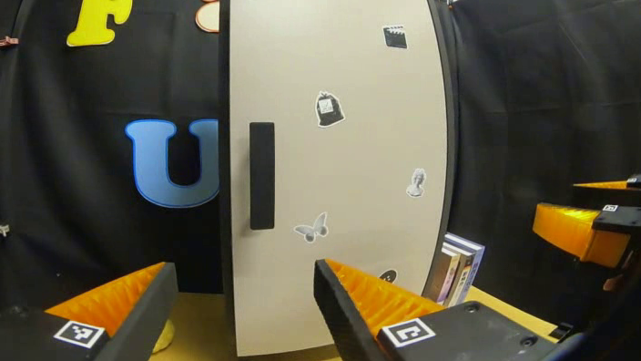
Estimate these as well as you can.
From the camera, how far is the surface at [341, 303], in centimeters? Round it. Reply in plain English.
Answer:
Looking through the camera, the surface at [341, 303] is about 12 cm away.
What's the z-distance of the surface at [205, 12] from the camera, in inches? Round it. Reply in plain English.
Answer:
The distance between the lens and the surface at [205, 12] is 29 in.
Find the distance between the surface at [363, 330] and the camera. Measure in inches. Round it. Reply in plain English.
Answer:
The surface at [363, 330] sits 4 in from the camera.
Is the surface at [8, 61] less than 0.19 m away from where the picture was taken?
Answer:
no
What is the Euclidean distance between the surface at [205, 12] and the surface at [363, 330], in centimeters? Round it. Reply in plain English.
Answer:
The segment joining the surface at [205, 12] and the surface at [363, 330] has a length of 99 cm.
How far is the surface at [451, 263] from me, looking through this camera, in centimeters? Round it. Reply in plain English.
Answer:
From where the picture was taken, the surface at [451, 263] is about 56 cm away.
